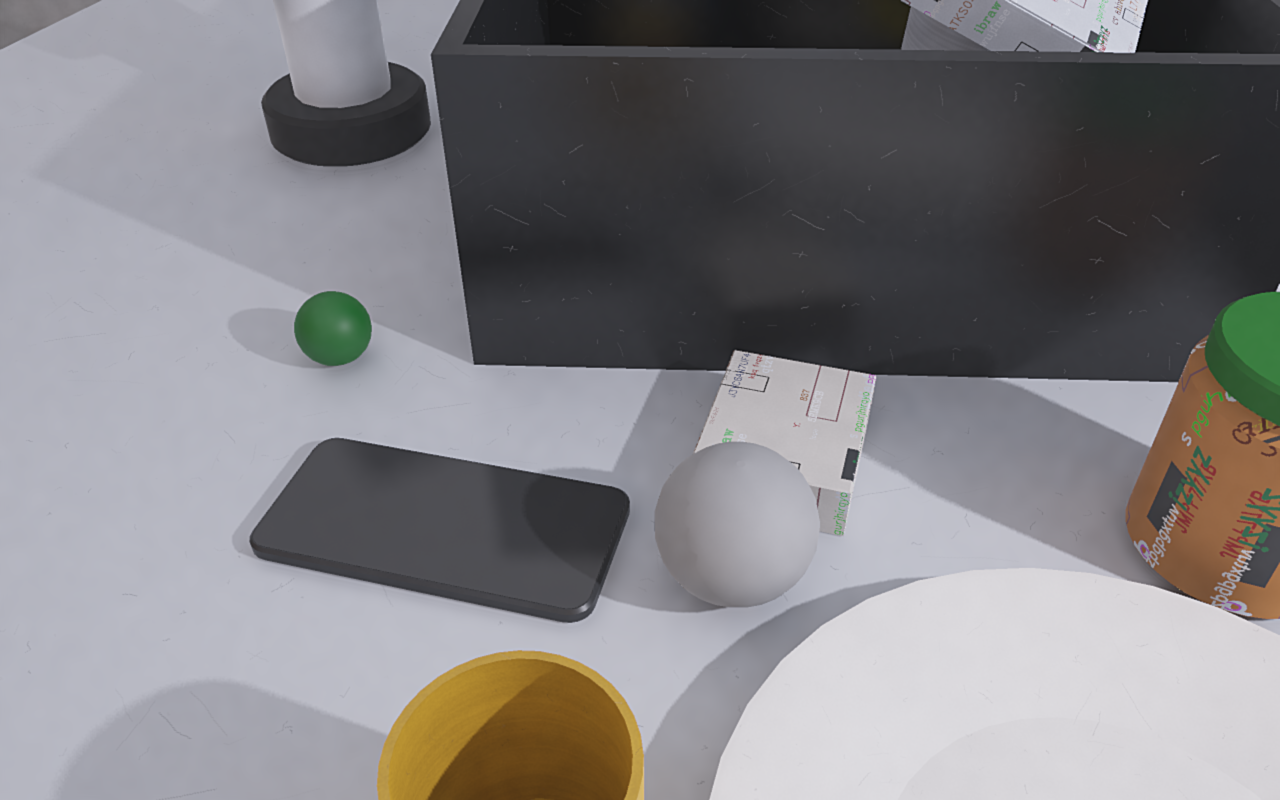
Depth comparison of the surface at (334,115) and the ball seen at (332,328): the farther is the surface at (334,115).
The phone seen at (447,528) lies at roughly 44.8 cm from the camera.
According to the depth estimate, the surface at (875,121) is 45.2 cm from the camera.
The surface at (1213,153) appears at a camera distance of 45.4 cm.
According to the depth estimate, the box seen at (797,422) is 47.1 cm from the camera.
